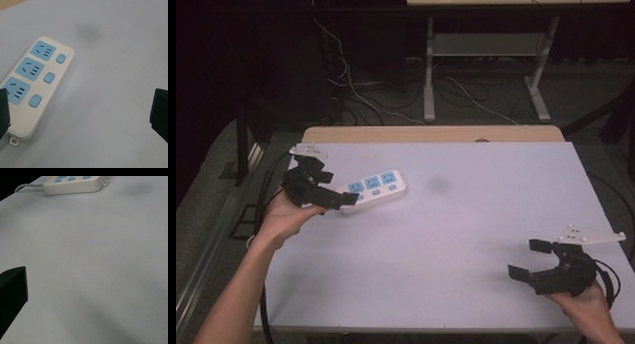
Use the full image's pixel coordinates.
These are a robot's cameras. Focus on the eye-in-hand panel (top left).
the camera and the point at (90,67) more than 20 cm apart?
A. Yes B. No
A. Yes
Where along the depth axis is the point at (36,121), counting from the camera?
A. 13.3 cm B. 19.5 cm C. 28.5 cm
B. 19.5 cm
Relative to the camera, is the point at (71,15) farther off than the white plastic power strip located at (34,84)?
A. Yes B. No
A. Yes
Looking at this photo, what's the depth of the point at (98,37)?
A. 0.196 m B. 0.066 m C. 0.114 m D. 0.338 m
D. 0.338 m
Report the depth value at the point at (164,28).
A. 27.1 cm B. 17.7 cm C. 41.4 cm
C. 41.4 cm
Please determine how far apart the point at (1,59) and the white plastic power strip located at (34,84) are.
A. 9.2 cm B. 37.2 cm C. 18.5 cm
A. 9.2 cm
